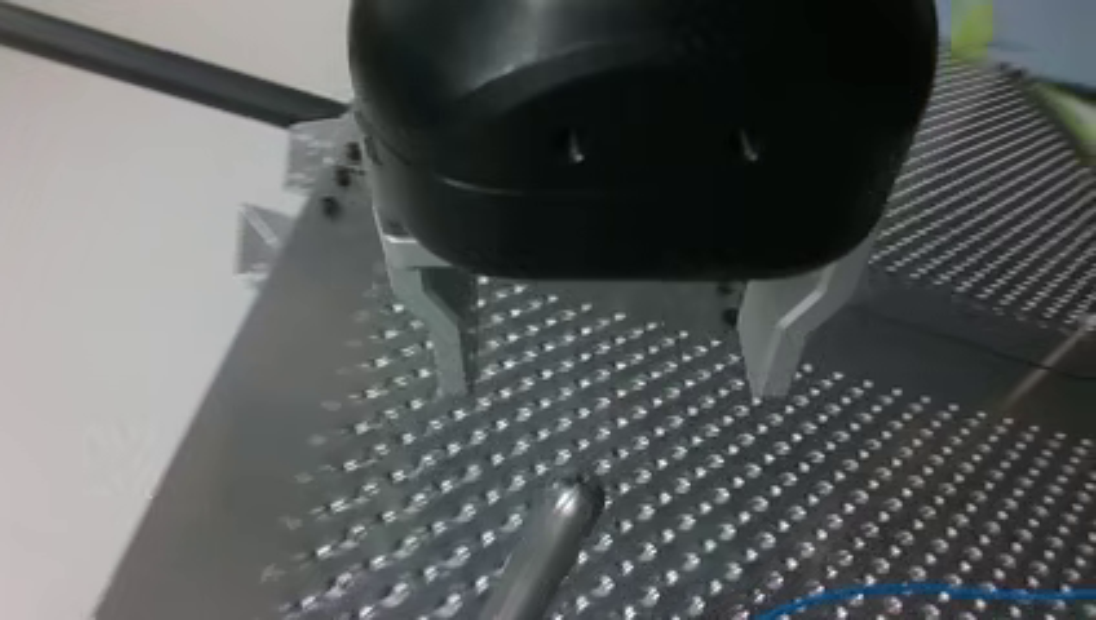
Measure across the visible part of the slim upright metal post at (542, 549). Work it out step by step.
Physical span ≈ 1.2 cm
Endpoints: (519, 537), (572, 566)
Span in the image = √((572 − 519)² + (566 − 537)²) = 60 px
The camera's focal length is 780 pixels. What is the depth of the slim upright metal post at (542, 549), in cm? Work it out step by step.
Depth = focal length × physical span / span in the image = 780 × 1.2 / 60 = 15.6 cm
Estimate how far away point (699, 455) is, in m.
0.39
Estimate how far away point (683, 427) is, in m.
0.40
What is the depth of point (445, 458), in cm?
33.9
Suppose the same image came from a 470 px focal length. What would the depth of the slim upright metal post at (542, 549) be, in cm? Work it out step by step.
Depth = focal length × physical span / span in the image = 470 × 1.2 / 60 = 9.4 cm
